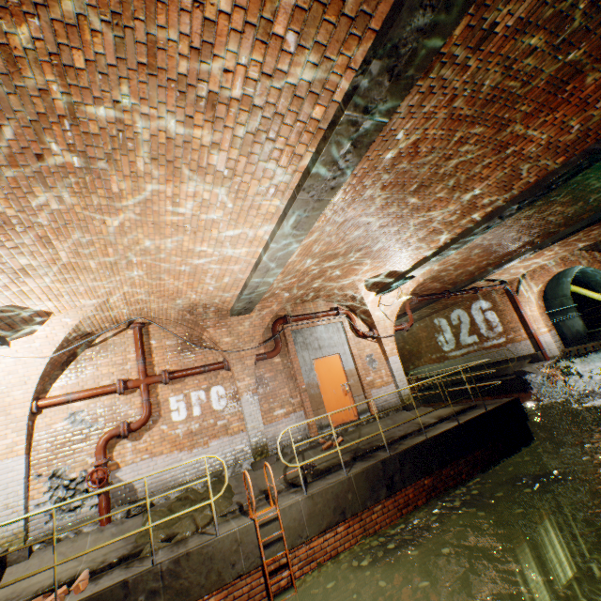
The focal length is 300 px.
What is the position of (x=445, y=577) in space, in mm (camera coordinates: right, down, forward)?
(3127, 5960, 6477)

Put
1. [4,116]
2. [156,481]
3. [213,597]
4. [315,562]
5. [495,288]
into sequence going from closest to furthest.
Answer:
[4,116] < [213,597] < [315,562] < [156,481] < [495,288]

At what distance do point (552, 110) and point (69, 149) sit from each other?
6319mm

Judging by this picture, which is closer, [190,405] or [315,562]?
[315,562]

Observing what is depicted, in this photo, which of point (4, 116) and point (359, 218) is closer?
point (4, 116)

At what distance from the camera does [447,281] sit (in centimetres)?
1255

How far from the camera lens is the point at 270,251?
17.1 feet

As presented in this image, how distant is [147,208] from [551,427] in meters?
16.8

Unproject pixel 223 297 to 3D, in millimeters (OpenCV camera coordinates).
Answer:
(-1847, -78, 7164)

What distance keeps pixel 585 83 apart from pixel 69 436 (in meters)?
11.1

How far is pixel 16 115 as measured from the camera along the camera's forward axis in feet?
8.55

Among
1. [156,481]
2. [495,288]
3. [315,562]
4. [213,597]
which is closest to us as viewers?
[213,597]

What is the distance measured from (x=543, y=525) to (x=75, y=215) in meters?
12.4

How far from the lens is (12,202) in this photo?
11.1ft

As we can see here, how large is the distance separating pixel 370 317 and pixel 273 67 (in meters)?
8.88

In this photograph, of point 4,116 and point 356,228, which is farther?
point 356,228

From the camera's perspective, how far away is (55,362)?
6.79m

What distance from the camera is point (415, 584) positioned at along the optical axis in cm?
618

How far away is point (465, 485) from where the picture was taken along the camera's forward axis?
729 centimetres

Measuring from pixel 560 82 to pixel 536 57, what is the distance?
81cm

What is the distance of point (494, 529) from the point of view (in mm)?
7375

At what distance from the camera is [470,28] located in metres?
2.75

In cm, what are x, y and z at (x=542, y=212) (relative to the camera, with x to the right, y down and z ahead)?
(680, -247, 845)
